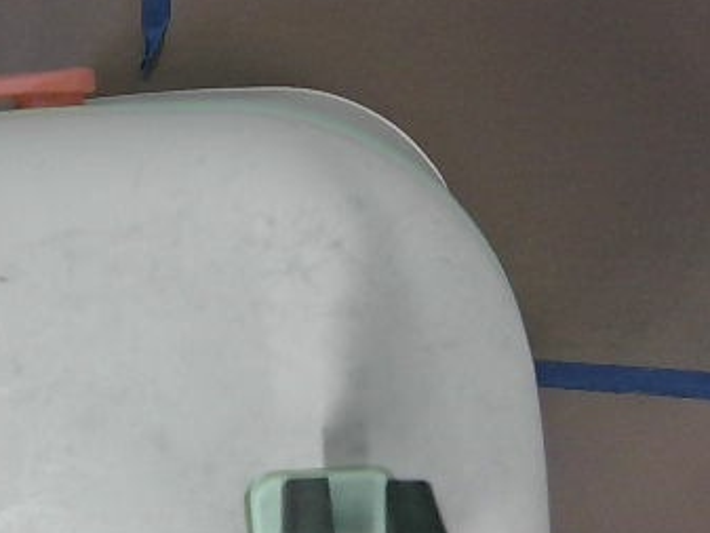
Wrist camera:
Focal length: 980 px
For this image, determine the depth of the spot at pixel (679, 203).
It's roughly 34.1 centimeters from the lens.
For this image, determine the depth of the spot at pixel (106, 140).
It's roughly 17.0 centimeters from the lens.
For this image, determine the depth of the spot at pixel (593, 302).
It's roughly 34.9 centimeters from the lens.
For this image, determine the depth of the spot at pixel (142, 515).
It's roughly 16.9 centimeters from the lens.
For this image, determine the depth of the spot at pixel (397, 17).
It's roughly 32.9 centimeters from the lens.
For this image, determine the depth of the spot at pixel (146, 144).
It's roughly 16.8 centimeters from the lens.
